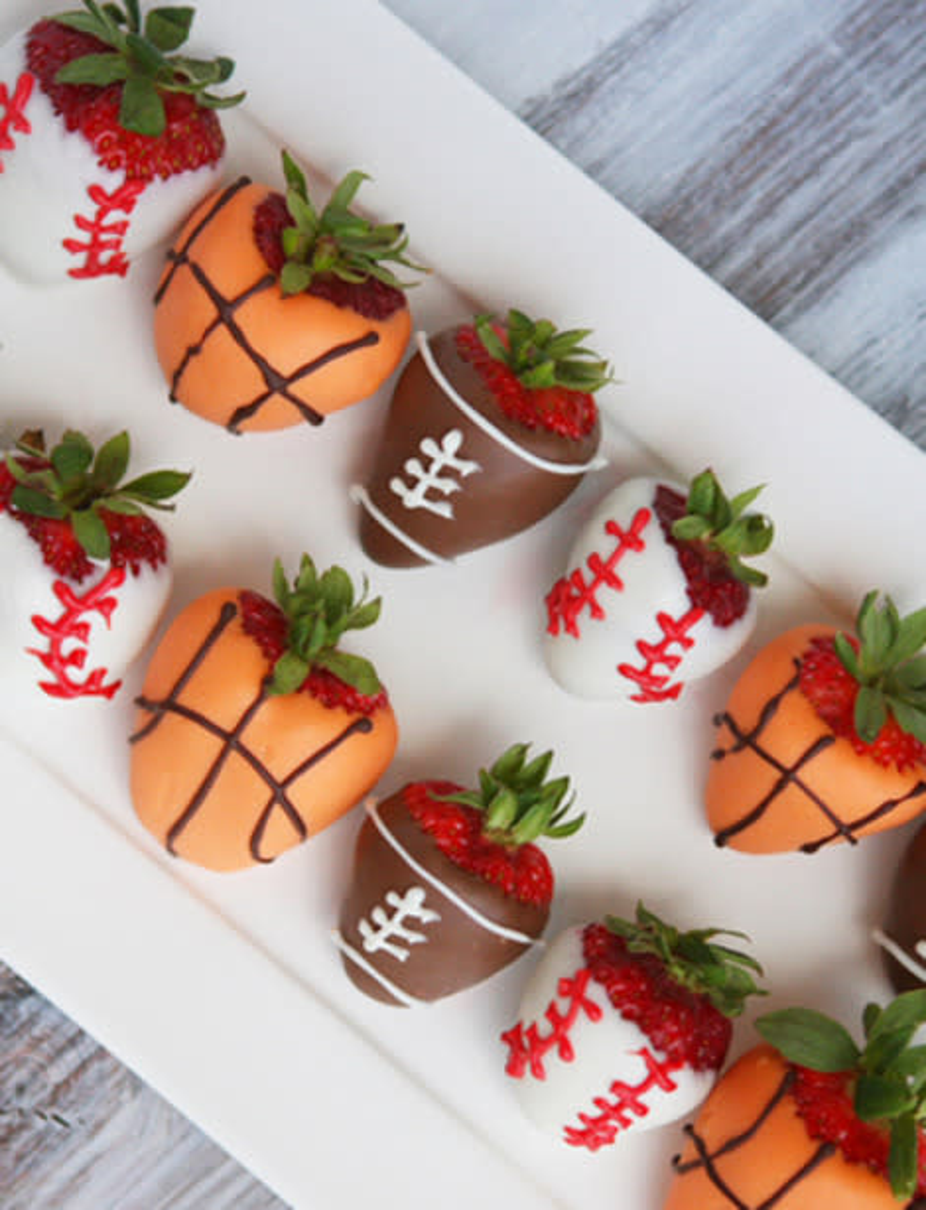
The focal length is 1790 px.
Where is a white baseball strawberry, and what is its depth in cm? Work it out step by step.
Position in the image: (625, 1027)
Opposite edges: (525, 1112), (741, 935)
Apparent size = √((741 - 525)² + (1112 - 935)²) = 279 px
True size ≈ 4.3 cm
Depth = focal length · true size / apparent size = 1790 · 4.3 / 279 = 27.6 cm
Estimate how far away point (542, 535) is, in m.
0.291
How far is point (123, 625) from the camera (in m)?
0.274
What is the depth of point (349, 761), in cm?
27.5
